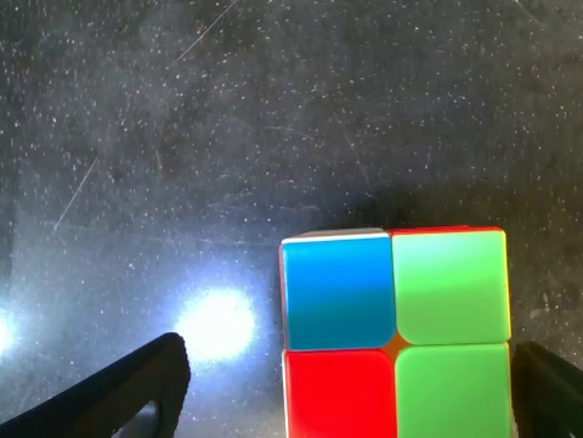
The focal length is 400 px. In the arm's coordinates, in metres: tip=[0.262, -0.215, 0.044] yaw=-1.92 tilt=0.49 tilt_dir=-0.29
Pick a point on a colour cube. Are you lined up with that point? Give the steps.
Colour cube: at (395, 297)
Spot straight below the gripper: (350, 345)
Gap right in the picture ~ 0.010 m
Gap up in the picture ~ 0.014 m
Picture right, in the arm's axes = (cos(yaw), sin(yaw)) = (cos(-1.92), sin(-1.92)) = (-0.342, -0.940)
Picture up, in the arm's axes = (-sin(yaw), cos(yaw)) = (0.940, -0.342)
Move = gap right * picture right + gap up * picture up = 0.010 * (-0.342, -0.940) + 0.014 * (0.940, -0.342) = (0.010, -0.014) m
New position = tip + move = (0.262, -0.215) + (0.010, -0.014) = (0.272, -0.229) m
Distance to move = sqrt(0.010**2 + (-0.014)**2) = 0.017 m
Lined up (within 0.02 m)? 0.017 < 0.02, so yes
